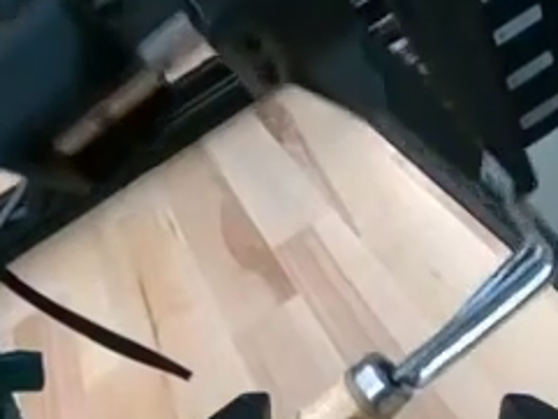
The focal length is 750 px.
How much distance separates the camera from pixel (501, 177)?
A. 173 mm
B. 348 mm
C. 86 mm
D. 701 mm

A

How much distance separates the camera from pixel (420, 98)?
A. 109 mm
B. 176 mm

B

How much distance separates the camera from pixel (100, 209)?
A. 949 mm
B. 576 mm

B

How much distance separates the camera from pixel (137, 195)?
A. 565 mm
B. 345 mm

A

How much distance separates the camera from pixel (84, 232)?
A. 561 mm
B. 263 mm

A

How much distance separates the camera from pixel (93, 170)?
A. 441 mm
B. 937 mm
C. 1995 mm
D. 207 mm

D

